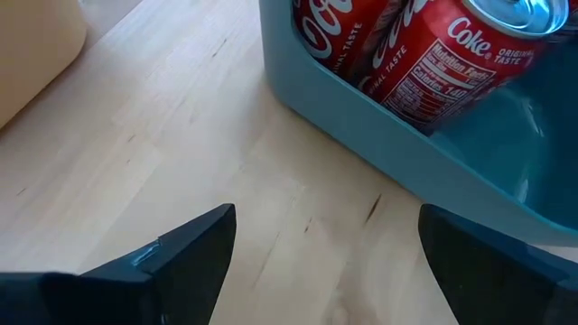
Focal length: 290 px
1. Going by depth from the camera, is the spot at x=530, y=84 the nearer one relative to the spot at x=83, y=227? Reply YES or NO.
NO.
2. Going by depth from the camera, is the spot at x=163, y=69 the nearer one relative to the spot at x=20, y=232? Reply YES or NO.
NO.
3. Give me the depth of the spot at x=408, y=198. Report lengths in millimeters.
Close to 222 millimeters.
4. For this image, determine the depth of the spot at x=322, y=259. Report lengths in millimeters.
Maybe 195 millimeters.
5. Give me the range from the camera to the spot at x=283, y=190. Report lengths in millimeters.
Estimated at 204 millimeters.
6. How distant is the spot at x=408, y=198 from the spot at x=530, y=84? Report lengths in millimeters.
157 millimeters
